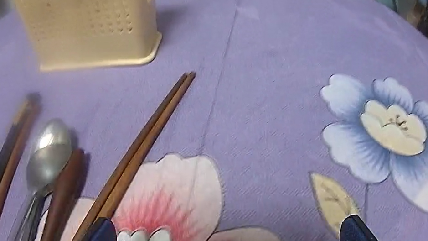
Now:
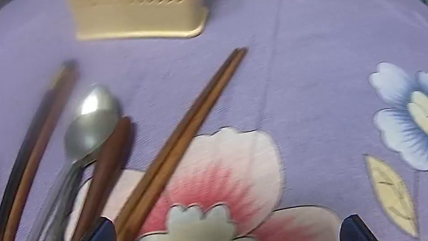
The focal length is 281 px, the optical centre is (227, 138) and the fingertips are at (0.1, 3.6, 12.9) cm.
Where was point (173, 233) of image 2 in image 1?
out of view
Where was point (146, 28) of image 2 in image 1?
[101, 57]
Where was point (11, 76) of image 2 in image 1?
out of view
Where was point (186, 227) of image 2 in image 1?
out of view
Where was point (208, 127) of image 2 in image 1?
[154, 154]
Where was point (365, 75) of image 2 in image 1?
[316, 90]
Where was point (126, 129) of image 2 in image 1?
[79, 160]
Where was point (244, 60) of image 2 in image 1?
[192, 85]
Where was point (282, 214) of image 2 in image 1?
[221, 236]
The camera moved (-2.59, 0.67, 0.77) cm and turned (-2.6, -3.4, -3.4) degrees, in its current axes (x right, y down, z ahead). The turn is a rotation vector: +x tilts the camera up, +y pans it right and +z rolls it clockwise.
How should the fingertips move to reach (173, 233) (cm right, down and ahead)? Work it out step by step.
Same point in image 1: out of view, so can't triangulate
Depth ≈ 13.5 cm
Right of the camera ≈ -2.8 cm
Down from the camera ≈ 4.8 cm
Offset = (right, down, depth) - fingertips = (-2.8, 4.8, 13.5) - (0.1, 3.6, 12.9) = (-2.9, 1.2, 0.6) cm
Would the fingertips close on that exact spot? maybe
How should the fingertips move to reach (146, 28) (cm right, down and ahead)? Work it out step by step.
Same point in image 1: (101, 57)
Lens distortion: too large to triangulate
Depth ≈ 23.7 cm
Right of the camera ≈ -7.5 cm
Down from the camera ≈ -10.2 cm
Offset = (right, down, depth) - fingertips = (-7.5, -10.2, 23.7) - (0.1, 3.6, 12.9) = (-7.6, -13.8, 10.8) cm
Would the fingertips close on that exact spot? no
